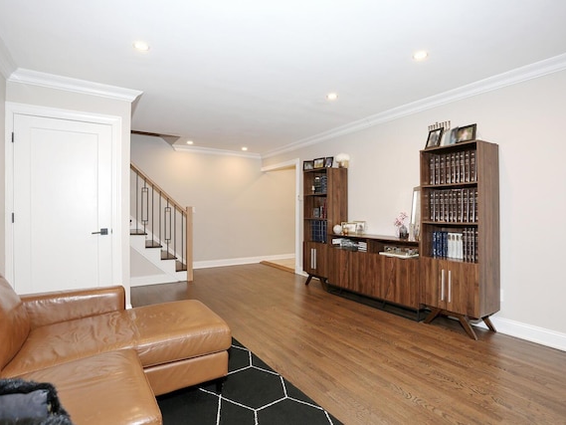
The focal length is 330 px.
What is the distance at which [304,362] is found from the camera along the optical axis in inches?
104

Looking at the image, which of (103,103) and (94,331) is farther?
(103,103)

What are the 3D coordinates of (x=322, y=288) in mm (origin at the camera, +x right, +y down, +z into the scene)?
(624, 1181, 5090)

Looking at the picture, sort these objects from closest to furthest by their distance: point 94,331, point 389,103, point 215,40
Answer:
point 94,331 → point 215,40 → point 389,103

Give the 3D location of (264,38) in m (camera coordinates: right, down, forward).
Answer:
(-0.15, -1.35, 2.55)

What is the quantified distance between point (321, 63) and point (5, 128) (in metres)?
3.11

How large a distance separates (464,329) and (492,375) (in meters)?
0.95

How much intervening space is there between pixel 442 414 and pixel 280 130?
4505mm

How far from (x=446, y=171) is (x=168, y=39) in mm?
2944

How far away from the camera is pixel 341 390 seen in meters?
2.23

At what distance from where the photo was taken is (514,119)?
3163mm

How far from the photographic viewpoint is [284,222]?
27.0ft

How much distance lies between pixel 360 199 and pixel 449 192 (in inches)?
64.0

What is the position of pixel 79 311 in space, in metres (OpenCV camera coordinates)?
(-1.50, 0.73, 2.45)

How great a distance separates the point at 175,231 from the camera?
22.2 feet

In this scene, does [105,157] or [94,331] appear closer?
[94,331]

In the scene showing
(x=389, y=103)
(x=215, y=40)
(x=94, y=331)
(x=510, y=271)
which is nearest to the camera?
(x=94, y=331)

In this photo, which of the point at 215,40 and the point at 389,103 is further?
the point at 389,103

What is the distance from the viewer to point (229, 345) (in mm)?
2205

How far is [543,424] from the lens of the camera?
6.06 ft

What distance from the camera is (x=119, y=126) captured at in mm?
3766

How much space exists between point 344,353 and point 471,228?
1852 mm

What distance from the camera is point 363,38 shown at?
253 centimetres
